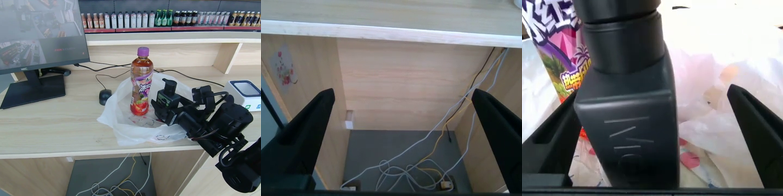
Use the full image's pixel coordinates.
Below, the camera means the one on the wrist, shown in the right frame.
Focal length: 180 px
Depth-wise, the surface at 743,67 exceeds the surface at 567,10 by 0.029 m.
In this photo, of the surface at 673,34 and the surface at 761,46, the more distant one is the surface at 673,34.
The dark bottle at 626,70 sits 0.063 m from the camera.
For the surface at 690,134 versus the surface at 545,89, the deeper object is the surface at 545,89.
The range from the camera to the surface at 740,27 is 0.151 m.
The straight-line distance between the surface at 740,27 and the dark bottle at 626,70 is 0.131 m.
